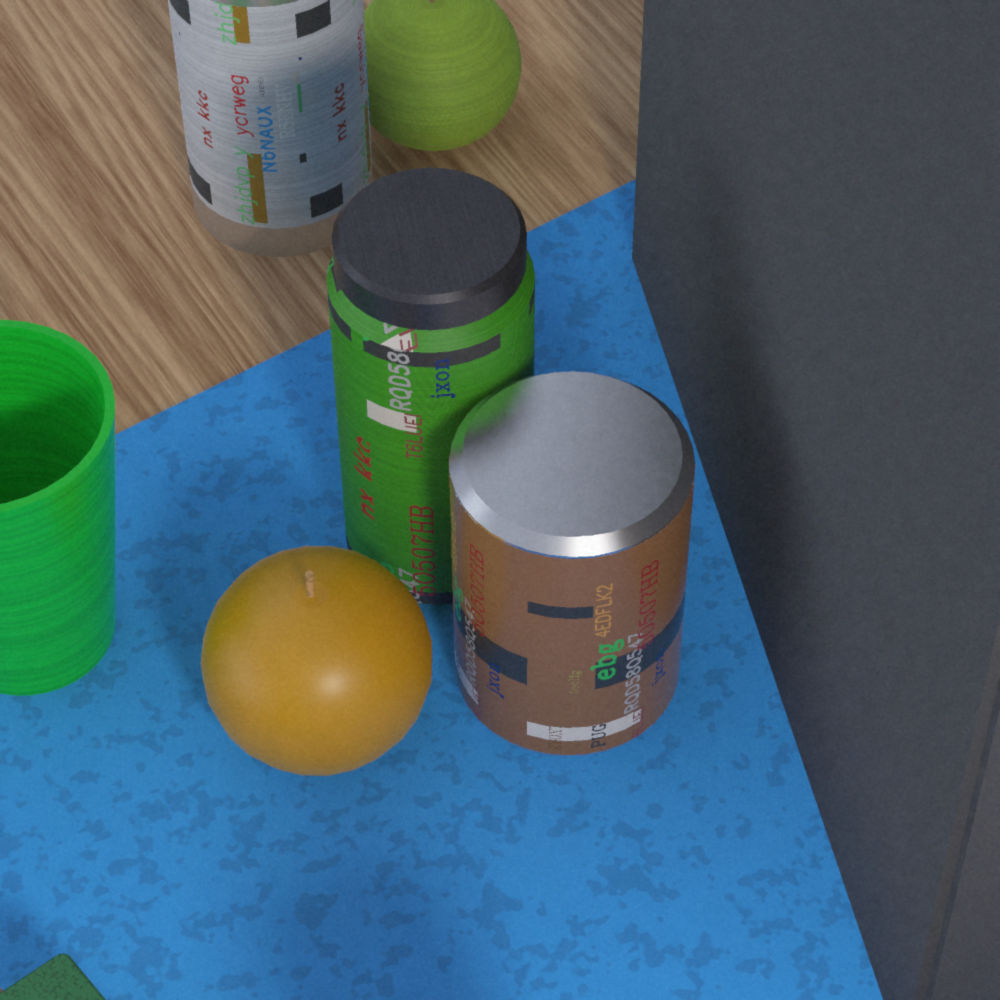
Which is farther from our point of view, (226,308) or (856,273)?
(226,308)

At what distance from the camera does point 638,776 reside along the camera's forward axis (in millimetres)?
858

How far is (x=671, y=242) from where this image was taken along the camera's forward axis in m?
0.935

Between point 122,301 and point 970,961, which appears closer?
point 970,961

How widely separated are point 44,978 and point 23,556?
0.425ft

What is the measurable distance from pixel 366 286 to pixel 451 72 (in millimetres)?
233

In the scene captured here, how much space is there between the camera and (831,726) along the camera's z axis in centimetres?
81.5

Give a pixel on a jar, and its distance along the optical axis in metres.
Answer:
(421, 352), 0.802 metres

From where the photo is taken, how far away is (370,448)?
2.775ft

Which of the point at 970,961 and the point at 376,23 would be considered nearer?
the point at 970,961

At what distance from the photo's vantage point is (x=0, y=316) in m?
0.994

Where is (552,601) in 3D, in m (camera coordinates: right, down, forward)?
(0.016, 0.030, 0.797)

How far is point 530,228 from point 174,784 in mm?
281

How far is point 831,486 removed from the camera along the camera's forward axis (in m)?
0.769

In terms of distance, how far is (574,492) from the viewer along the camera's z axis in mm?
791

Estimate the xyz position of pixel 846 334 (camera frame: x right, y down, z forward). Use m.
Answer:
(0.094, -0.045, 0.727)

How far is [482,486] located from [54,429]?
0.519 feet

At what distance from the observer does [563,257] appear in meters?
1.011
